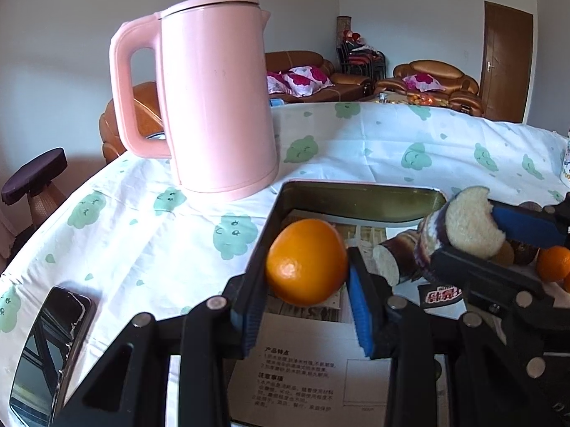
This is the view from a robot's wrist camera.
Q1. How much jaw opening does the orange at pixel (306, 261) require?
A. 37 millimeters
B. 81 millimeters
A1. A

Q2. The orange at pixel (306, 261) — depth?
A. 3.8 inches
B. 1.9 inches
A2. A

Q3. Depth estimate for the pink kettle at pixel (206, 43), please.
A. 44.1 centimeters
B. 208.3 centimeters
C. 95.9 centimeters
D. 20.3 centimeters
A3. D

